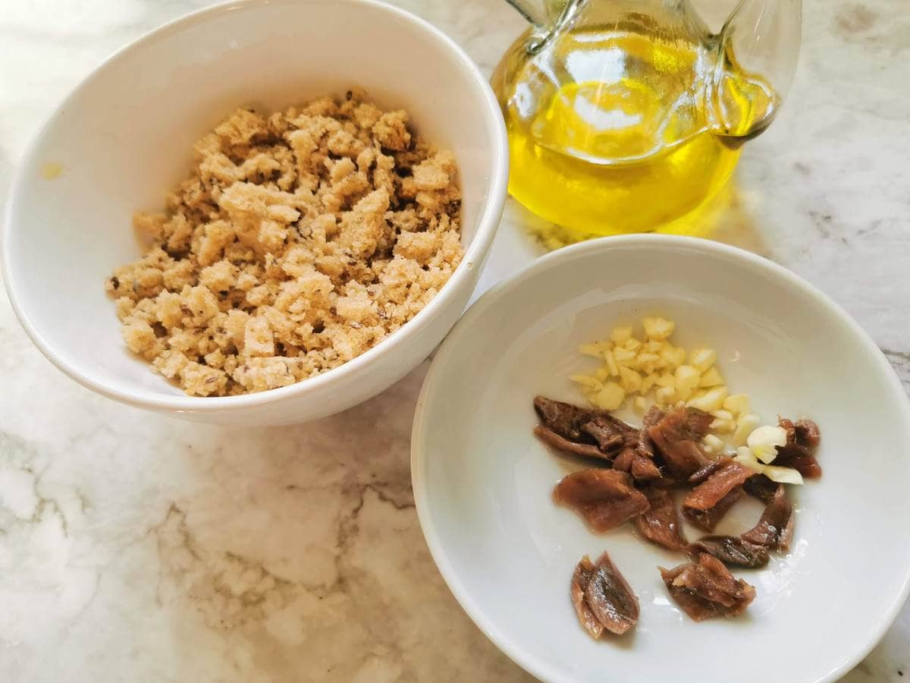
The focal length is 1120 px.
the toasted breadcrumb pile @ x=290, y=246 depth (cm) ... 31.4
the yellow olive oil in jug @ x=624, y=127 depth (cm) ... 33.0
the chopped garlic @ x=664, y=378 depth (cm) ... 32.6
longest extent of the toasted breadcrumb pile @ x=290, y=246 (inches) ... 4.1
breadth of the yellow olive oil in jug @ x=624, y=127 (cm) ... 7.8
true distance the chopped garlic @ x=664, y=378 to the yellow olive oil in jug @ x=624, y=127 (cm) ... 7.5
